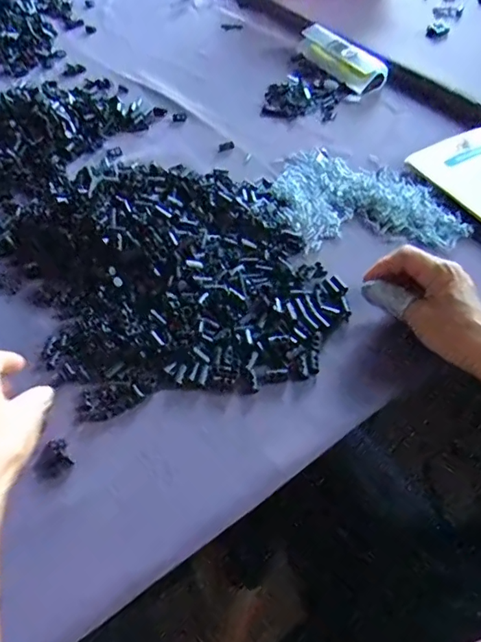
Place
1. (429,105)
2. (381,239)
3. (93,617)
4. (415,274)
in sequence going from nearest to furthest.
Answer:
(93,617) < (415,274) < (381,239) < (429,105)

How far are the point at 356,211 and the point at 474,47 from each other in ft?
1.84

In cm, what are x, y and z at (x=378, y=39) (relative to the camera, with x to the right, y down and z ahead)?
(27.4, -56.1, 99.3)

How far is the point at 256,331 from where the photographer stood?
42.8 centimetres

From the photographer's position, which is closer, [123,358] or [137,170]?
[123,358]

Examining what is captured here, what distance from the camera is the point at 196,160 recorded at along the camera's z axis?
2.005 feet

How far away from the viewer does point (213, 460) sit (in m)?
0.37

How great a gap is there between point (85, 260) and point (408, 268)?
11.50 inches

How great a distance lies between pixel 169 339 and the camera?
0.42 metres

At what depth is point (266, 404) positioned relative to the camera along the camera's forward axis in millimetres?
391

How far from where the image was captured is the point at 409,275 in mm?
403

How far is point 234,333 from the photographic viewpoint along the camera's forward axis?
0.43 meters

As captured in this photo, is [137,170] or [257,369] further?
[137,170]

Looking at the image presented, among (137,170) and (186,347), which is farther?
(137,170)

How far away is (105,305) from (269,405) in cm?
17.4

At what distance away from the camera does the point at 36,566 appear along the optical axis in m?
0.33

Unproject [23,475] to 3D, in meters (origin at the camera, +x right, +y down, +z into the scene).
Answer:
(-0.156, 0.111, 0.360)

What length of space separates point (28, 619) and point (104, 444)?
118 millimetres

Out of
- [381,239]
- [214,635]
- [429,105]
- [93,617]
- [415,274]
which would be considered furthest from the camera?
[429,105]

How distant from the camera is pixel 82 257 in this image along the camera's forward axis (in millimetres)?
475

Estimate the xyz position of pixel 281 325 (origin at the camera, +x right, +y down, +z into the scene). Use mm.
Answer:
(35, 4, 429)

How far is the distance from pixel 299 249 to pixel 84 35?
0.65 m
